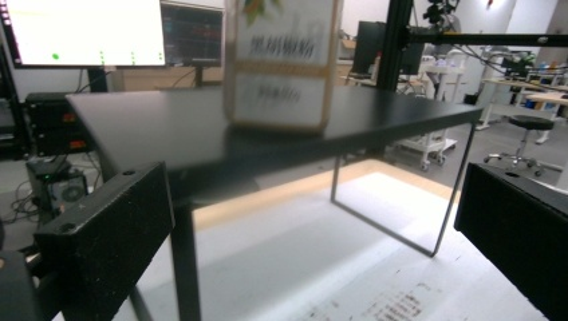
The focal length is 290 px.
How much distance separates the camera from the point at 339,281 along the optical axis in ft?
1.205

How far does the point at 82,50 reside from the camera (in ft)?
4.190

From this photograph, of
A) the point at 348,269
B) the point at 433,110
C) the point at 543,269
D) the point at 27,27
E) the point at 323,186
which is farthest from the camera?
the point at 27,27

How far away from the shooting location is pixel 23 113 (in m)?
2.159

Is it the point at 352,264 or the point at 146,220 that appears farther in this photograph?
the point at 352,264

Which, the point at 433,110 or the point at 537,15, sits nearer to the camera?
the point at 433,110

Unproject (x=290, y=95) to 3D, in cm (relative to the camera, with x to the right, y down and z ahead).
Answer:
(0.3, -3.9, 17.3)

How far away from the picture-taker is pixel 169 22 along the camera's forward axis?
1490mm

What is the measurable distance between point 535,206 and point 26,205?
6.876ft

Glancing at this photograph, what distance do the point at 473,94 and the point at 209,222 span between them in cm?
519.7

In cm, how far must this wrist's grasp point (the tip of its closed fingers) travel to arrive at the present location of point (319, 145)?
7.4

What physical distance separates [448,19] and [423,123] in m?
1.259

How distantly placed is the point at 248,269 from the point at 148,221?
321mm

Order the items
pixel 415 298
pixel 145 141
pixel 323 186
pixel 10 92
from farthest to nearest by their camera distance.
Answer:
1. pixel 10 92
2. pixel 323 186
3. pixel 415 298
4. pixel 145 141

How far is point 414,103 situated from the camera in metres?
0.353

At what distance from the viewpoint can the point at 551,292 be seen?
63 mm

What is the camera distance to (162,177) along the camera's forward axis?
0.087m

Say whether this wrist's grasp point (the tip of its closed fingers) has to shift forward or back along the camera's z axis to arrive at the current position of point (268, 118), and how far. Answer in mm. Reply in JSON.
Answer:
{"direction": "forward", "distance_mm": 69}

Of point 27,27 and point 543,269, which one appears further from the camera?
point 27,27

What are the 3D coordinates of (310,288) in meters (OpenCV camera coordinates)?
(0.031, 0.155, 0.353)

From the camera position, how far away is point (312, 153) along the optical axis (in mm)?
181

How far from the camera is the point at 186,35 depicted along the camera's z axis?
5.114 ft

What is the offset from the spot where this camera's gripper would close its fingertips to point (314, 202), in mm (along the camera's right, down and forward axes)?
(46, 71, 436)

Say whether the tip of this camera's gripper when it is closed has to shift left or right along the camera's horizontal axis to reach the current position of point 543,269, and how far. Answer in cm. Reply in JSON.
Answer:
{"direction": "right", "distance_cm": 4.8}

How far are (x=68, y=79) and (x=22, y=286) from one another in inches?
124.84

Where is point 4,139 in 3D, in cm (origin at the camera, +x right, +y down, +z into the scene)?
(-201.1, -15.2, 207.7)

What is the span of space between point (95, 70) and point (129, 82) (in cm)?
84.6
